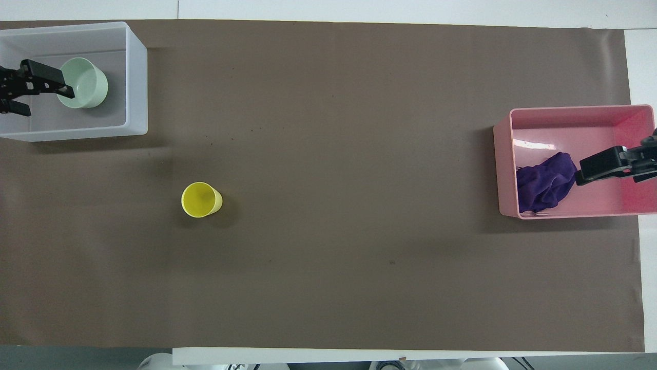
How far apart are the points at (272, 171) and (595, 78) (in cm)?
84.1
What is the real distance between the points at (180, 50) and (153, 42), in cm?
7.1
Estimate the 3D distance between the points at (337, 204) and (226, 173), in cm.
28.2
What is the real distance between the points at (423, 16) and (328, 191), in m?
0.507
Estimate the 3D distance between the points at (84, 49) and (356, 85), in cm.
68.6
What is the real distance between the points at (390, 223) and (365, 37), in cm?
47.0
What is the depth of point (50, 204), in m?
0.844
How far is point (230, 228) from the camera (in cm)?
84.3
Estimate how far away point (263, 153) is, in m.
0.857
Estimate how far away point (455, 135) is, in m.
0.865
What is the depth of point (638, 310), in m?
0.822
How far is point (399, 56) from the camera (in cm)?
88.1
